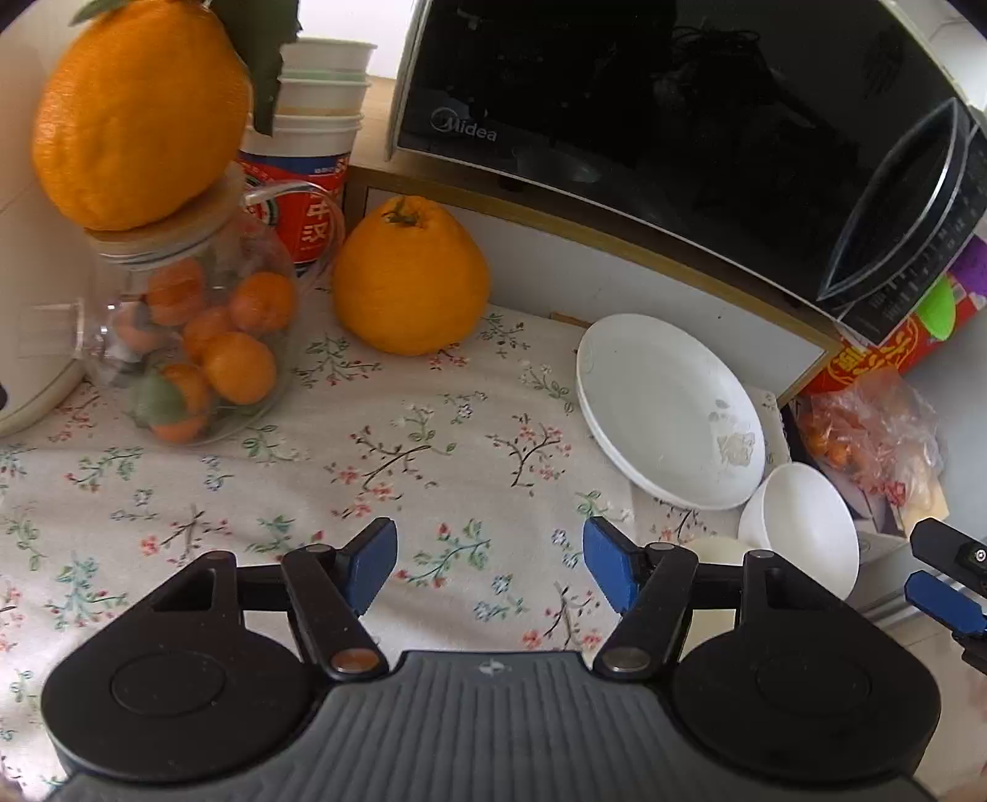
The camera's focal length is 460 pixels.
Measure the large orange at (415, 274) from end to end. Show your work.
Physical size ≈ 9.2 cm
Edge pixels: (366, 341), (456, 221)
Apparent size = sqrt((456 - 366)^2 + (341 - 221)^2) = 150 px
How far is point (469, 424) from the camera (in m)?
0.291
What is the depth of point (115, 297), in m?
0.161
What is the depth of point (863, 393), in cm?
49.8
